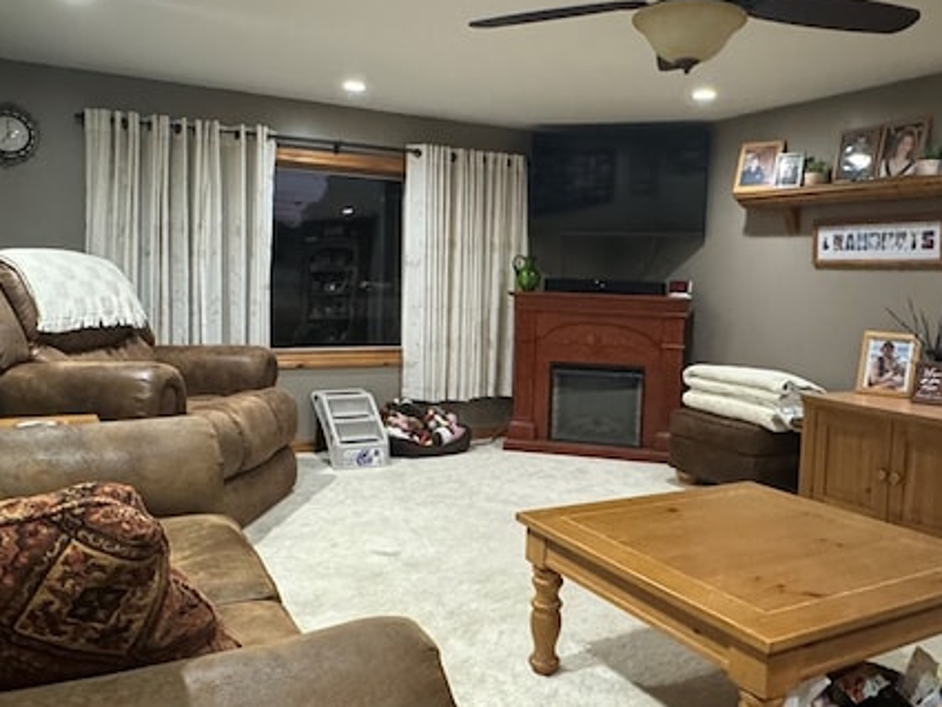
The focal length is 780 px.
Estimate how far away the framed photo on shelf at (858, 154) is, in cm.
409.0
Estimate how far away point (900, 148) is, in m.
3.88
